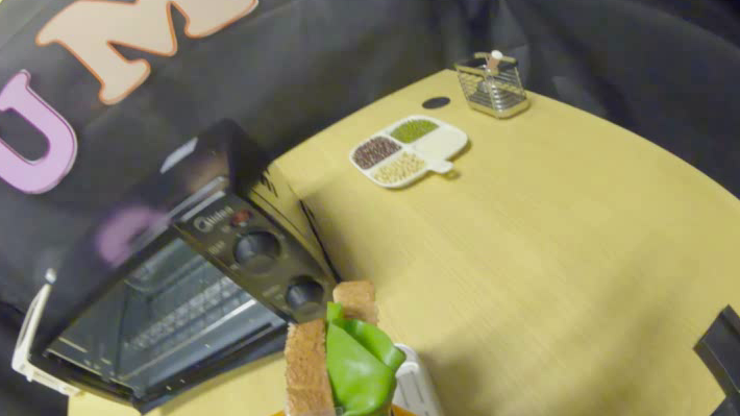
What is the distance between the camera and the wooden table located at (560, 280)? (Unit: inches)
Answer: 10.5
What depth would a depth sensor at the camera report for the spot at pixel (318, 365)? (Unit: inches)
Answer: 4.0
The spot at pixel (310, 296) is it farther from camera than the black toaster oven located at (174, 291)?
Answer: no
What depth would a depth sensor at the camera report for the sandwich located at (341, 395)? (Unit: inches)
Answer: 3.7
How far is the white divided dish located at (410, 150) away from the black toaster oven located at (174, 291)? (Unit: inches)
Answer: 16.3
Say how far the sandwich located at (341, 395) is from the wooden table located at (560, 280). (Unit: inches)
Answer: 9.8
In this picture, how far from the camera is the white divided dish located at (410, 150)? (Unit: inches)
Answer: 19.6
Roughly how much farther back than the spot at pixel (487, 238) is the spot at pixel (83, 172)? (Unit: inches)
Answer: 7.8
